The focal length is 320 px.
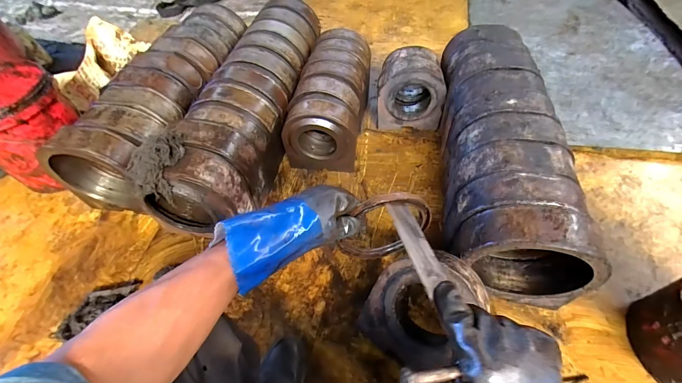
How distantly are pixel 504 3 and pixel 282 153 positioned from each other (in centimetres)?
173.6

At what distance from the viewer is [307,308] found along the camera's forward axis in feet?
2.798

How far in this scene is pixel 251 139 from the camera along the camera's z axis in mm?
928

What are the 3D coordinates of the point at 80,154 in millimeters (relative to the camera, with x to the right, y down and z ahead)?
(-698, -100, 846)

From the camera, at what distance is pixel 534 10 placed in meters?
1.855

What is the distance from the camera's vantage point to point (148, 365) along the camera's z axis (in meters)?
0.299

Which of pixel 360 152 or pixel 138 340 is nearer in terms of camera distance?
pixel 138 340

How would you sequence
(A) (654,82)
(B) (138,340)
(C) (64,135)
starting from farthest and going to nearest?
(A) (654,82) > (C) (64,135) > (B) (138,340)

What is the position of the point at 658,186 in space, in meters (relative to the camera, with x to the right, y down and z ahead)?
(1.062, -0.018, 1.056)

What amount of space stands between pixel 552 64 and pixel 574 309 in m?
1.216

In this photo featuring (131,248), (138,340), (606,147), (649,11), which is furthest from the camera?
(649,11)

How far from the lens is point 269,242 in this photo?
1.167ft

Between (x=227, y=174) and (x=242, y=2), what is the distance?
5.643ft

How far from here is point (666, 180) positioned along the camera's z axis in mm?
1068

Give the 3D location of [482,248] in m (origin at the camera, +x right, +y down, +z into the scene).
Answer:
(0.303, 0.123, 0.676)

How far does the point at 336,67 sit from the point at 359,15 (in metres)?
1.009

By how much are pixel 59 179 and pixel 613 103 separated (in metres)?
2.008

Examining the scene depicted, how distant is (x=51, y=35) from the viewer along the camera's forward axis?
1.835 metres

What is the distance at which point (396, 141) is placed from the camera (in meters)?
1.231

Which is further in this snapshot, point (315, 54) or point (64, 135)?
point (315, 54)

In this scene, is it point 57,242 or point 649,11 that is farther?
point 649,11

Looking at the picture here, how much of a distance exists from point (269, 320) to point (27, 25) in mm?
2380

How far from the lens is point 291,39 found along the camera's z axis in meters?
1.255
